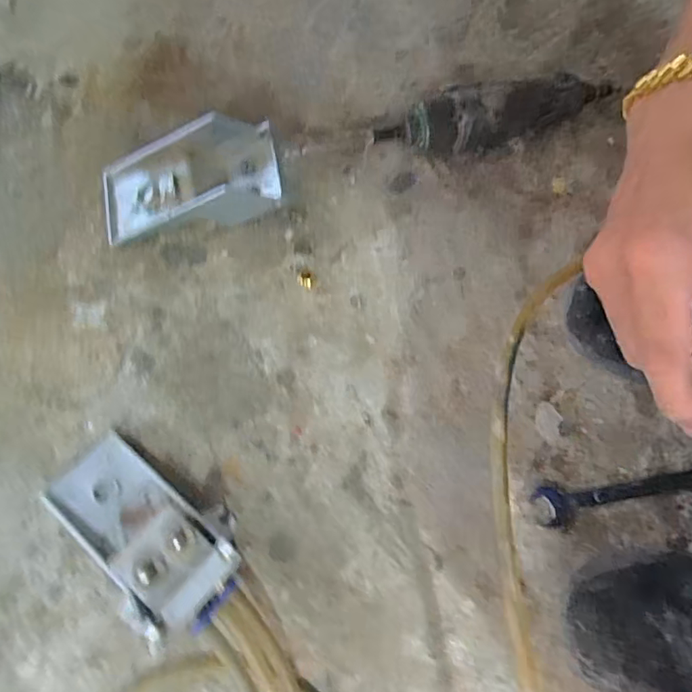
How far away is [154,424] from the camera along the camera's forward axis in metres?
0.42

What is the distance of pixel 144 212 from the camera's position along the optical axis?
0.46 metres

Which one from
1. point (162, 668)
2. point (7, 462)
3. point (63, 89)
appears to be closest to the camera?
point (162, 668)

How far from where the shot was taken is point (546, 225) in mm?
476

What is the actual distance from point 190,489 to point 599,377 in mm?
347

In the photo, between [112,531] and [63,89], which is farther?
[63,89]

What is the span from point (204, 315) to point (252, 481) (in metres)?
0.15

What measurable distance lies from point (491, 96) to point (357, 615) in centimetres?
44.5

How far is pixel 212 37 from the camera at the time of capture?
0.53m

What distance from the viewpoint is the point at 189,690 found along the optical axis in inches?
14.49

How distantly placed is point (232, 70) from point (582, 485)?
1.631 feet

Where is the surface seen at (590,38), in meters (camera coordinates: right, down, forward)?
(0.252, -0.316, 0.536)

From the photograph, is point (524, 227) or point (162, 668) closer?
point (162, 668)

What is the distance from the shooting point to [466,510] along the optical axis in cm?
41.1

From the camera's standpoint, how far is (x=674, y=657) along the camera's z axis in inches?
13.37

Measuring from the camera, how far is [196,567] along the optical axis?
32.9 cm

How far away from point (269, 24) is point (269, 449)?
440 millimetres

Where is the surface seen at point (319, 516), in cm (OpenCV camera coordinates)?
(-2.1, 13.3, 40.6)

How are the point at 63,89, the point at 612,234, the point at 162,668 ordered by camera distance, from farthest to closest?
the point at 63,89, the point at 162,668, the point at 612,234

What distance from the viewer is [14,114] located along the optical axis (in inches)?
19.68

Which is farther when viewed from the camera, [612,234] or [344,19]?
[344,19]

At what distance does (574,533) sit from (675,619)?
8.2 centimetres

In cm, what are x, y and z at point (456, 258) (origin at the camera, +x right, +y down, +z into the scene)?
(9.9, -7.8, 46.8)
